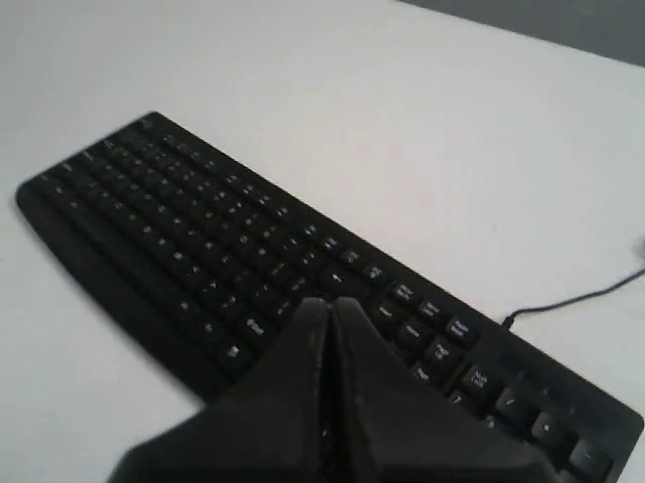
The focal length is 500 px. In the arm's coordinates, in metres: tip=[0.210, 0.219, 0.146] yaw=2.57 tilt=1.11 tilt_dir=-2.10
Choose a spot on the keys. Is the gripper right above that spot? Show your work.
Keys: at (181, 212)
Where the gripper would land: below the image
Gap right in the image ≈ -0.112 m
Gap up in the image ≈ 0.196 m
Image right, in the arm's axes = (cos(yaw), sin(yaw)) = (cos(2.57), sin(2.57)) = (-0.841, 0.541)
Image up, in the arm's axes = (-sin(yaw), cos(yaw)) = (-0.541, -0.841)
Move = gap right * image right + gap up * image up = -0.112 * (-0.841, 0.541) + 0.196 * (-0.541, -0.841) = (-0.012, -0.225) m
Goal = tip + move = (0.210, 0.219) + (-0.012, -0.225) = (0.198, -0.006) m
Length of the move = sqrt((-0.012)^2 + (-0.225)^2) = 0.225 m
Lined up (within 0.02 m)? 0.225 >= 0.02, so no
